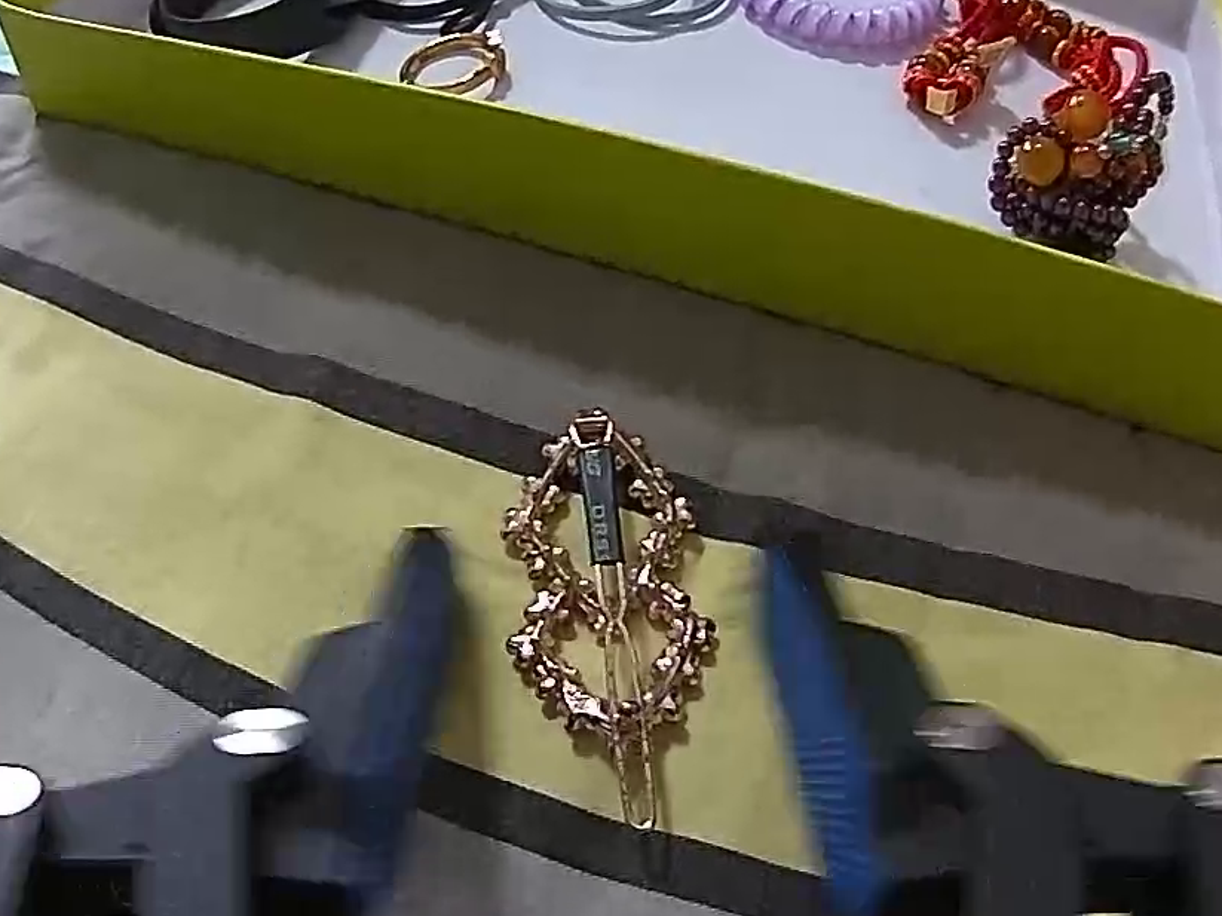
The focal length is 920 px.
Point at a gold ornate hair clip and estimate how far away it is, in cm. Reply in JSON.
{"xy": [608, 607], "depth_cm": 12.2}
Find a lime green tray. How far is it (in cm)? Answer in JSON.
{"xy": [651, 210], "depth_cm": 14.2}
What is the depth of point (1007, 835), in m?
0.062
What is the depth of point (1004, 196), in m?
0.152
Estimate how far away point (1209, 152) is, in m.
0.179
